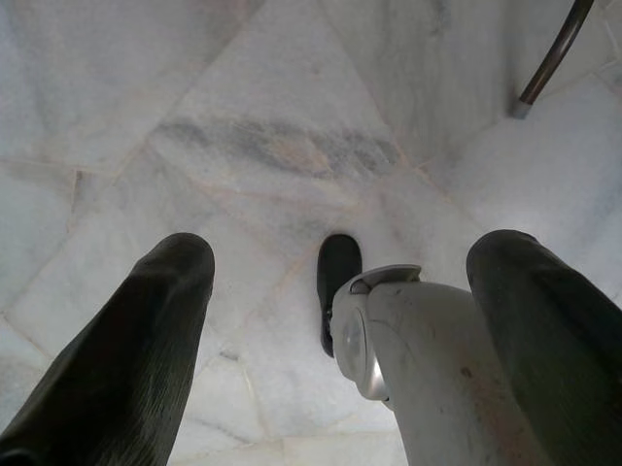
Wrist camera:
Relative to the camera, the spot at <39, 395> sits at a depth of 0.063 m.
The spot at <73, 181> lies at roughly 0.607 m from the camera.
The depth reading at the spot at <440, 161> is 0.600 m.
